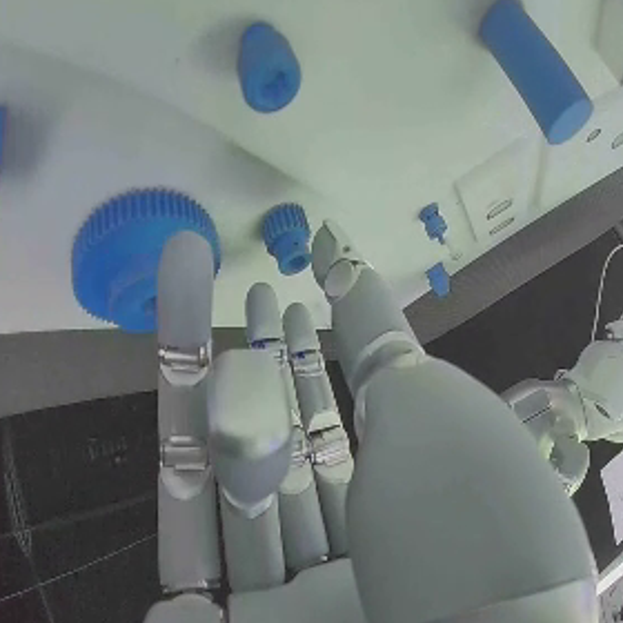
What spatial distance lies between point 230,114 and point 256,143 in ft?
0.044

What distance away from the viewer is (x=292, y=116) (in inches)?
3.52

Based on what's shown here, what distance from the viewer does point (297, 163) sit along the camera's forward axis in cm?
10.7

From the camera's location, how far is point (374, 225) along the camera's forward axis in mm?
181

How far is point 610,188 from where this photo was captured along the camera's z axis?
242mm

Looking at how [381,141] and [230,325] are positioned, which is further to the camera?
[230,325]

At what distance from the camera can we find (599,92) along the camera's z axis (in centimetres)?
10.4

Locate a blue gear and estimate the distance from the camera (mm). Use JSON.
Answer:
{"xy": [136, 256], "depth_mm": 98}

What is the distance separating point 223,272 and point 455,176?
138 mm

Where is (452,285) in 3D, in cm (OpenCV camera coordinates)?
(18.4, -3.1, 36.7)

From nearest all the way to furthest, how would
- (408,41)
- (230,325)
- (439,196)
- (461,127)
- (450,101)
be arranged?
(408,41) < (450,101) < (461,127) < (439,196) < (230,325)

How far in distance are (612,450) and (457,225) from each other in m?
1.221

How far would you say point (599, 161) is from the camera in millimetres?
172

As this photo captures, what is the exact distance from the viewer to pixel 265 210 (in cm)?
13.4

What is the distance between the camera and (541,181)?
0.180 metres

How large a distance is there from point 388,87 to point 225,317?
151 mm

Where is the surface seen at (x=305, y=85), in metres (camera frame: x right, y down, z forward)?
(-0.004, -0.053, 0.082)
